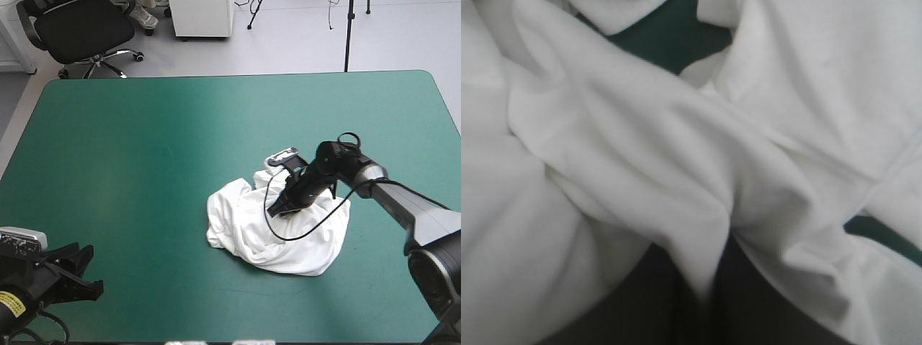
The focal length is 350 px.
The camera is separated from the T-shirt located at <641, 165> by 4 in.
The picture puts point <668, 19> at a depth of 5 in.
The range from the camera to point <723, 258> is 4 in.
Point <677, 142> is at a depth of 4 in.
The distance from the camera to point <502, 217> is 4 in.
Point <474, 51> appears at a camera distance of 4 in.
